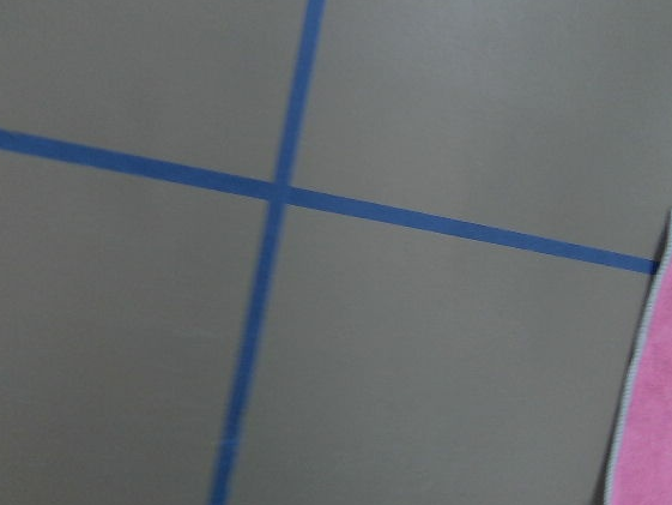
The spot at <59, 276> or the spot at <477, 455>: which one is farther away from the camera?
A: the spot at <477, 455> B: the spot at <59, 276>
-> A
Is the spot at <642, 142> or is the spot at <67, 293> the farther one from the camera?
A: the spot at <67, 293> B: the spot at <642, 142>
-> B
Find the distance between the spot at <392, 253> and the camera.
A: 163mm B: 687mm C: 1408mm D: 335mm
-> D
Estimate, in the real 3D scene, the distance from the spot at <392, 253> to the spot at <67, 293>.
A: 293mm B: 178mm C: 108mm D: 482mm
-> B
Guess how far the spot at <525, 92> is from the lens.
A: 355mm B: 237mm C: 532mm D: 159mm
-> A
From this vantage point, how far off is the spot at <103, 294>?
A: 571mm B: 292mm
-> B
